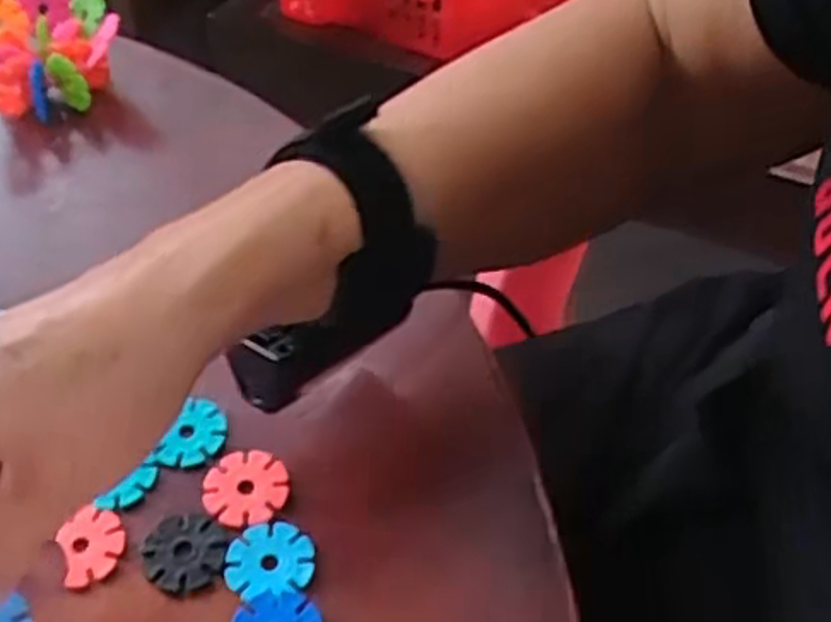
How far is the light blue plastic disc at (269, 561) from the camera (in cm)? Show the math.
Edges: (225, 561), (315, 561)
Real size ≈ 3.3 cm
Apparent size = 315 − 225 = 90 px
Focal length ≈ 980 px
Depth = focal length × real size ÷ apparent size = 980 × 3.3 ÷ 90 = 35.9 cm
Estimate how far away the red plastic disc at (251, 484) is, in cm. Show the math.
Edges: (202, 489), (289, 489)
Real size ≈ 3.4 cm
Apparent size = 289 − 202 = 87 px
Depth = focal length × real size ÷ apparent size = 980 × 3.4 ÷ 87 = 38.3 cm
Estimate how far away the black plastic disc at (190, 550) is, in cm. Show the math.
Edges: (140, 552), (226, 552)
Real size ≈ 3.2 cm
Apparent size = 226 − 140 = 86 px
Depth = focal length × real size ÷ apparent size = 980 × 3.2 ÷ 86 = 36.5 cm
